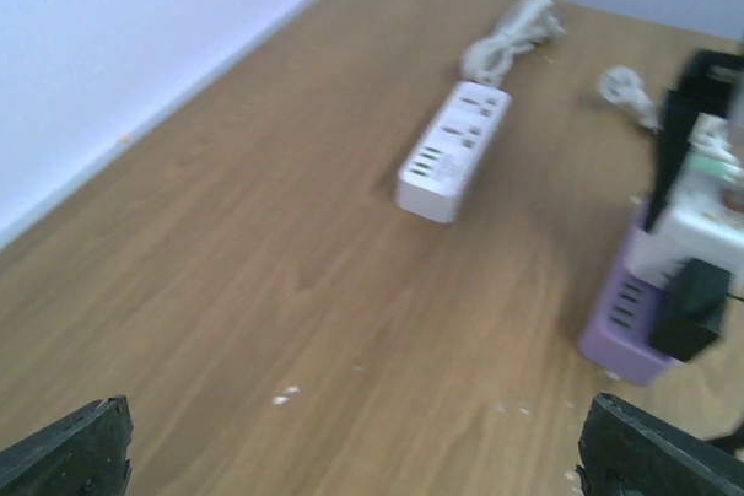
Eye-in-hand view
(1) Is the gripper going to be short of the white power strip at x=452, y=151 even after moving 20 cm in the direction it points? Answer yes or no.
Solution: yes
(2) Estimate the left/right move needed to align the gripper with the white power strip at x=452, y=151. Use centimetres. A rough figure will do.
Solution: right by 9 cm
